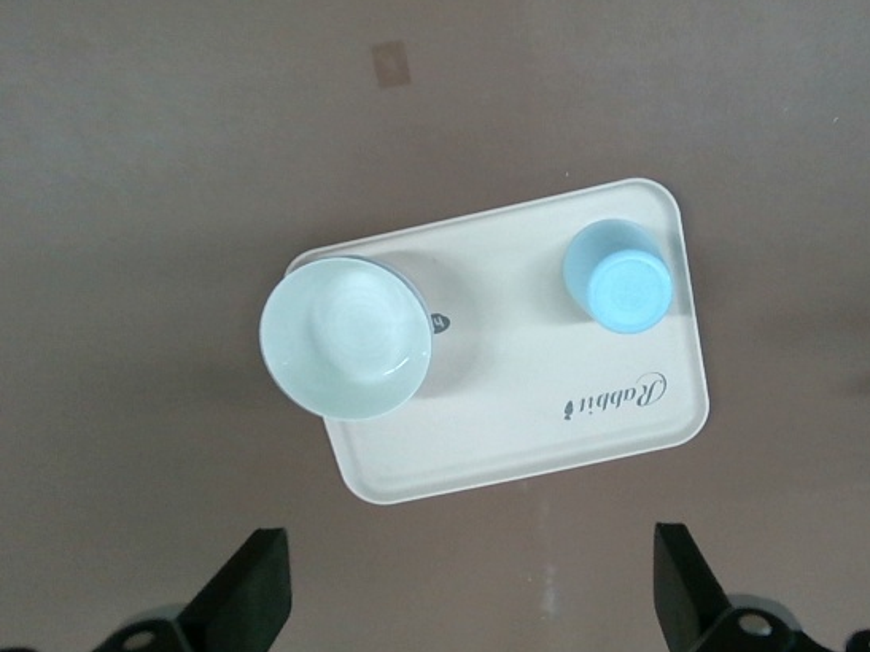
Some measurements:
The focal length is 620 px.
- How far is the white bowl-like cup at (344, 333) away from the tray at (532, 391), in inches? Just the number.
= 6
- which is deeper the tray or the light blue cup at (616, 274)
= tray
- need width of the white bowl-like cup at (344, 333)
I need it in inches. Just the number.
= 5
